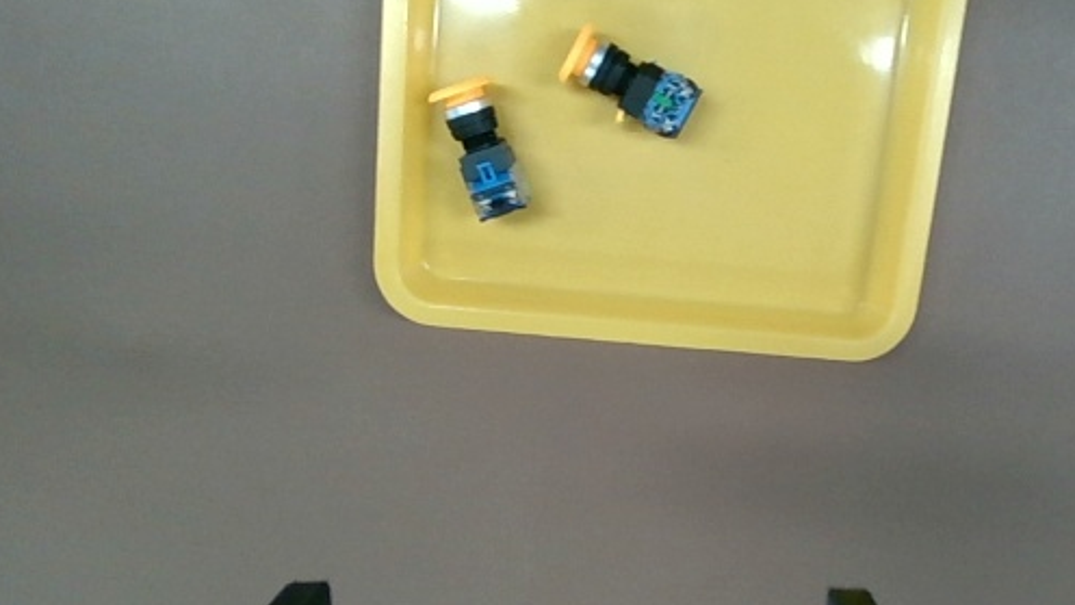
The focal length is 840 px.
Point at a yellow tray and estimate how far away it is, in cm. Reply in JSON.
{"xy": [763, 230], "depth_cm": 53.7}
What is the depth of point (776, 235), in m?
0.538
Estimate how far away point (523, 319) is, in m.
0.520
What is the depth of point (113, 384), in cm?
54.2
